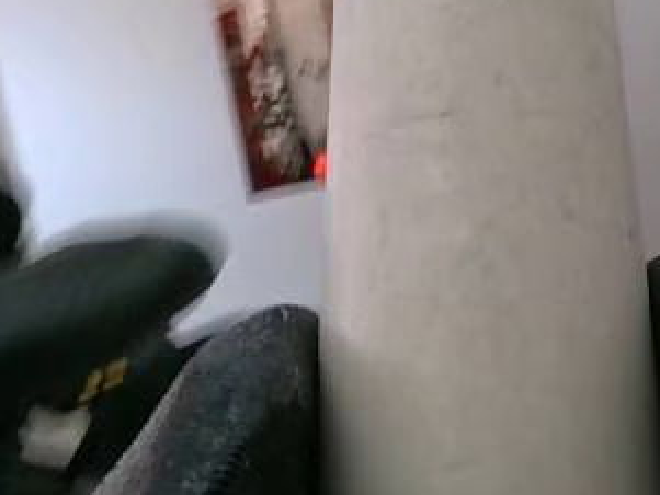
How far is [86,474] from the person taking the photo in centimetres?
21.6

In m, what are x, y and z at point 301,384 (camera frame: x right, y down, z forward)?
(-0.003, 0.012, 0.080)

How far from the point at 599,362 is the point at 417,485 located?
19 mm

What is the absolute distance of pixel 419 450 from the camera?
75 mm

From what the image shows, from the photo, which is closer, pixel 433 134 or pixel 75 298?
pixel 433 134

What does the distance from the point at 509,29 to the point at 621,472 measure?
41 millimetres

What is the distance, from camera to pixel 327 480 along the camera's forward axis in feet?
0.264

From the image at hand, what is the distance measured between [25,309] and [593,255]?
0.122 meters

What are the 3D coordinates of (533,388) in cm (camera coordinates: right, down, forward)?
(1.7, 1.2, 7.4)

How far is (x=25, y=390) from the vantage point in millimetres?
176

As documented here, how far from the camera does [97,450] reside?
21.9 cm

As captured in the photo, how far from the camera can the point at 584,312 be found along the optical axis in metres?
0.077

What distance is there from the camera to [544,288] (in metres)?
0.076

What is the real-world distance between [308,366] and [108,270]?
0.301 feet

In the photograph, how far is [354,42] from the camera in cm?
9.0

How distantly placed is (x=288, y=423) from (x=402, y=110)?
0.100 ft

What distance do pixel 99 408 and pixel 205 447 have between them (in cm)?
15.9

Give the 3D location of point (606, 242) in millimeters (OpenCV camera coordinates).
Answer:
(25, 0, 80)

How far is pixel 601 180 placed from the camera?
0.265ft

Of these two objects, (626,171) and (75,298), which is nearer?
(626,171)
